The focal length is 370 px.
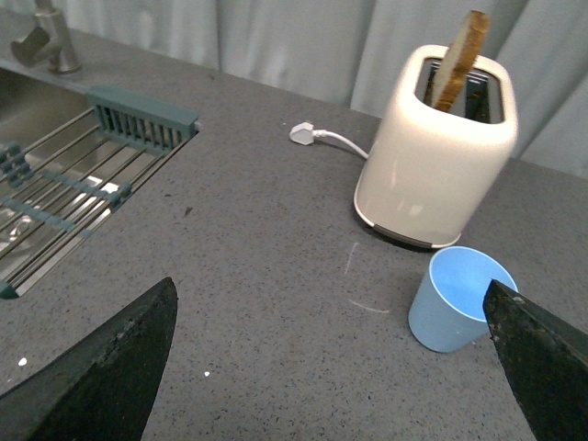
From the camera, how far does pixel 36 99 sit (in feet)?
2.19

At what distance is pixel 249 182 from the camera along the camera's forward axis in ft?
1.65

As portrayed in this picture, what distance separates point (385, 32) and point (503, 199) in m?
0.32

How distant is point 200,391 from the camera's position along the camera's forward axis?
1.010ft

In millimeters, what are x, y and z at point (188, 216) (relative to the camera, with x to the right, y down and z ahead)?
(-127, -12, 445)

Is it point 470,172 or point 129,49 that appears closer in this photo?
point 470,172

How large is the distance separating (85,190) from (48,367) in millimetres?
525

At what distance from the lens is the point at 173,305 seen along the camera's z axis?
99mm

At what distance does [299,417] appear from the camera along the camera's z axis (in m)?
0.30

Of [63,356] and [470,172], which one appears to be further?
[470,172]

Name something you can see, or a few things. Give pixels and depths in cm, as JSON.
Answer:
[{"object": "white plug", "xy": [302, 134], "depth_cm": 57.1}, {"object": "rack", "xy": [65, 193], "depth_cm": 52.9}]

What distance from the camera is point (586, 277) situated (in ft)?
1.49

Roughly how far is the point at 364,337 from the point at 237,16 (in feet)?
1.99

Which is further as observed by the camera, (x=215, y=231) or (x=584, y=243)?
(x=584, y=243)

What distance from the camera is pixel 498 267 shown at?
33.4 cm

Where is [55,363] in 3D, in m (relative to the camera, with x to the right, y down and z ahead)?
(-0.045, 0.026, 0.068)

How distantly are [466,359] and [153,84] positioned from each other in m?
0.66

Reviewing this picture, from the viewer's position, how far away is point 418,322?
34.8cm
